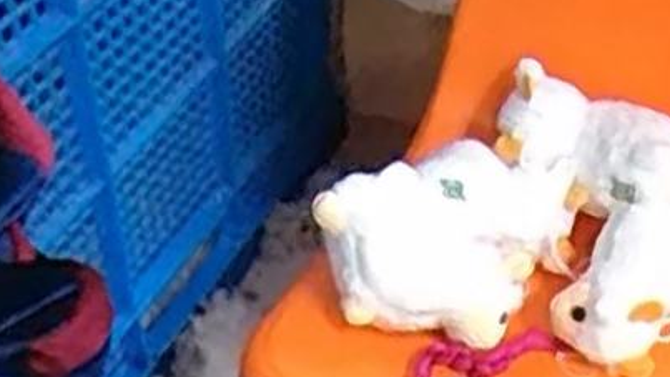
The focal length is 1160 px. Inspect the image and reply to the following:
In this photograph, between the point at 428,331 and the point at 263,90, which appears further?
the point at 263,90

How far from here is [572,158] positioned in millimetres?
694

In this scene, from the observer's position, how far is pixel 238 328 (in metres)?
1.022

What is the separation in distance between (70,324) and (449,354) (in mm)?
289

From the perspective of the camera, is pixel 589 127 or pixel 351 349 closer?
pixel 351 349

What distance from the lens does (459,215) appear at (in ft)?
2.142

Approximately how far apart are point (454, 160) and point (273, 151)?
468mm

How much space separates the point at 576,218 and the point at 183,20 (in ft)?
1.312

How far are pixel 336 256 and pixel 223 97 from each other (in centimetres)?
46.6

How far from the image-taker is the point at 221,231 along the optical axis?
1.115 m

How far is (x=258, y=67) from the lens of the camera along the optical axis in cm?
107.4

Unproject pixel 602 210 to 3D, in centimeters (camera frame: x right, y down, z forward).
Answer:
(15.9, 1.3, 68.1)

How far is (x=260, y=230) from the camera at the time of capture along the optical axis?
3.774 ft

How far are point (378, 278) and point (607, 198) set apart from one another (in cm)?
15.7

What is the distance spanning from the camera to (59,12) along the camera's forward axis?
0.769m

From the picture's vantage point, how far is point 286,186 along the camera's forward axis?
3.745 ft

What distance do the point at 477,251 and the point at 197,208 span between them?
0.488 m

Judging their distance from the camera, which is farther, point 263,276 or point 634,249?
point 263,276

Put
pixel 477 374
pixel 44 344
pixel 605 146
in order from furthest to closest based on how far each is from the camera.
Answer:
pixel 605 146, pixel 477 374, pixel 44 344

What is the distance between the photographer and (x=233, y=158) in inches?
43.20

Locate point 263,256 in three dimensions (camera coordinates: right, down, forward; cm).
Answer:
(-7.0, 6.7, 115.1)

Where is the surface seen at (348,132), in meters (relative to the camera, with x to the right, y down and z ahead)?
(0.013, -0.054, 1.117)

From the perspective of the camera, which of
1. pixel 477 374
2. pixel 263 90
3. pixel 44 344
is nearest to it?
pixel 44 344
